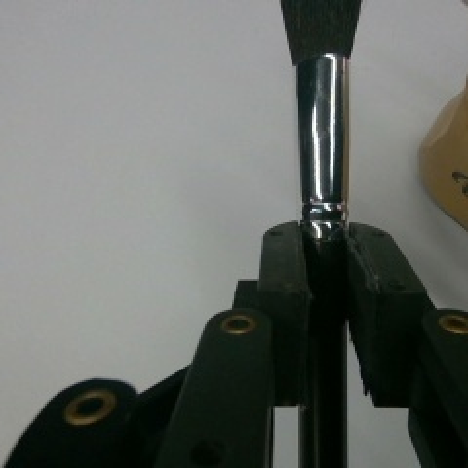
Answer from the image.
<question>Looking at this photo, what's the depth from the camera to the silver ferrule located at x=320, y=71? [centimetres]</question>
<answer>8.6 centimetres.</answer>
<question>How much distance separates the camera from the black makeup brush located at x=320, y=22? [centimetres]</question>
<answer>8.6 centimetres.</answer>
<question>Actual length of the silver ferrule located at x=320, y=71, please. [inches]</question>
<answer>1.5 inches.</answer>
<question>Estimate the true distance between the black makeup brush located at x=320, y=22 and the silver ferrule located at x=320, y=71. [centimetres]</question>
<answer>1.0 centimetres.</answer>
